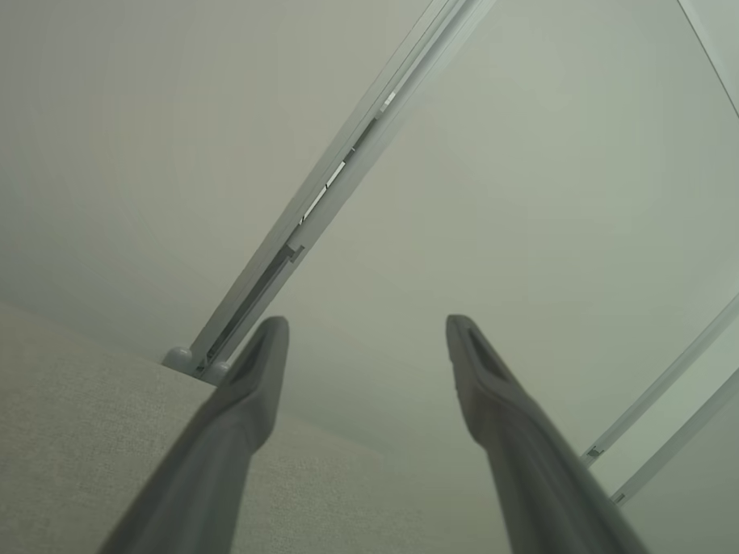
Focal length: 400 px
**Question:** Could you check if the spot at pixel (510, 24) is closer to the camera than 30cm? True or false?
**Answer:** False

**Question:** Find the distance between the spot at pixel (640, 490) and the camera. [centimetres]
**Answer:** 111.8cm

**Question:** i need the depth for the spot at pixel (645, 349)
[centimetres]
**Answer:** 99.5cm

